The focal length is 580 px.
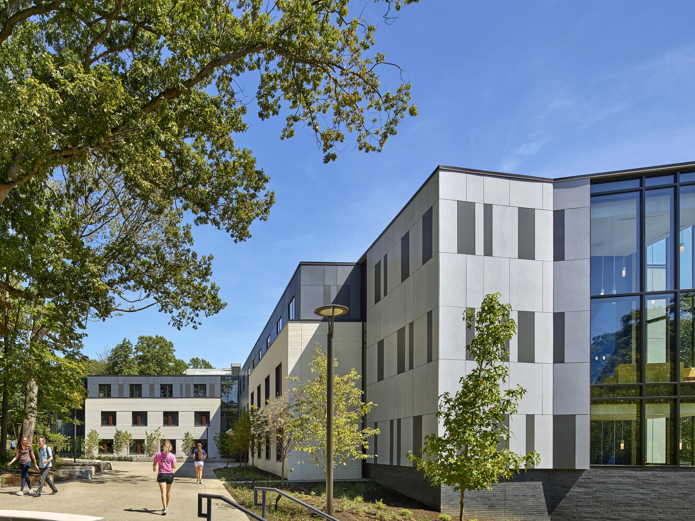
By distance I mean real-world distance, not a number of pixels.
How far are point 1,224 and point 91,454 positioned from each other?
149 ft

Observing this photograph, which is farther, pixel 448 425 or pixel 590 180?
pixel 590 180

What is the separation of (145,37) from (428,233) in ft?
33.1

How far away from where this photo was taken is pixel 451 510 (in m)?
17.0

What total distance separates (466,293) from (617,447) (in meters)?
6.83

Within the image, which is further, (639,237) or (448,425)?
(639,237)

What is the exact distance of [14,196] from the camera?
19.9m

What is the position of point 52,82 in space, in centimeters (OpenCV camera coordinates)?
(-721, -436, 1500)

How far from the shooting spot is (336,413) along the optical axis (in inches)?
695

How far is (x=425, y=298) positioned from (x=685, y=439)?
30.1 ft

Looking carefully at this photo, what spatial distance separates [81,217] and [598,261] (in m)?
19.6

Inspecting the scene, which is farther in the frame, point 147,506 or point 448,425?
point 147,506

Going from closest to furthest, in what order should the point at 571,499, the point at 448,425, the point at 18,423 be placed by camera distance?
the point at 448,425
the point at 571,499
the point at 18,423

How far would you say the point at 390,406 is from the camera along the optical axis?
74.3 ft

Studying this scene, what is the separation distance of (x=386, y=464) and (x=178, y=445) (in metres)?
44.3

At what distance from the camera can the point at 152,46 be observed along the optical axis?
15.9 m

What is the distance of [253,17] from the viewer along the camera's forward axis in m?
12.6

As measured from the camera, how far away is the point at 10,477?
59.5ft

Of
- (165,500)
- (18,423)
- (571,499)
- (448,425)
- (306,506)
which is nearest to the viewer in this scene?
(306,506)

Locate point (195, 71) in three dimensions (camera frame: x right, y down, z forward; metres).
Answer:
(-3.39, -4.23, 13.53)

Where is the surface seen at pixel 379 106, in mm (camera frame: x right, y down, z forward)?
(745, -3427, 13082)

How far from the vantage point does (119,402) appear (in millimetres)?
62649

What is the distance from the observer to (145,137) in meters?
13.6
